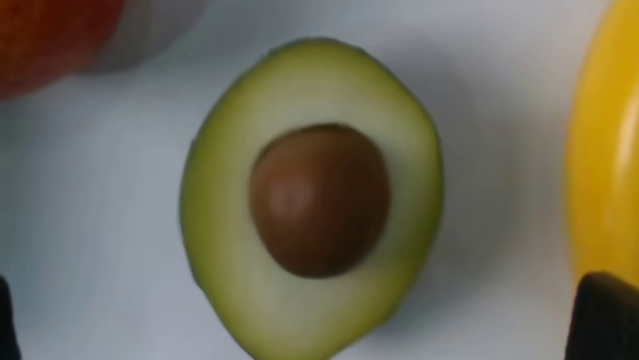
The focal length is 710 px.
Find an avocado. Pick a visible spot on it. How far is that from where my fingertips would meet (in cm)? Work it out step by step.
Where the fingertips would meet: pixel (280, 293), depth ≈ 12.0 cm
Avocado: pixel (316, 208), depth ≈ 16.2 cm
Ahead = object depth - fingertip depth = 16.2 - 12.0 = 4.2 cm
Right of the fingertips ≈ 0.9 cm
Down from the fingertips ≈ -0.9 cm
Distance = sqrt(ahead^2 + right^2 + down^2) = sqrt(4.2^2 + 0.9^2 + (-0.9)^2) = 4.4 cm
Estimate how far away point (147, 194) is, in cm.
23.1
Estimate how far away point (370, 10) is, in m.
0.209
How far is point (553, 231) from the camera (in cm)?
21.0
